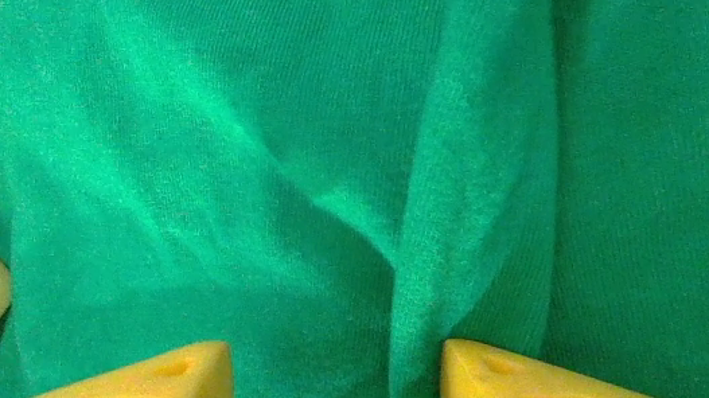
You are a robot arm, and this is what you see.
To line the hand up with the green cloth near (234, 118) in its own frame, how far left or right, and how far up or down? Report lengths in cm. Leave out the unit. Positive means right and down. -2.1, -3.4
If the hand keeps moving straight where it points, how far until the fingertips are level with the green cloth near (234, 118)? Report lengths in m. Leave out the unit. 0.034
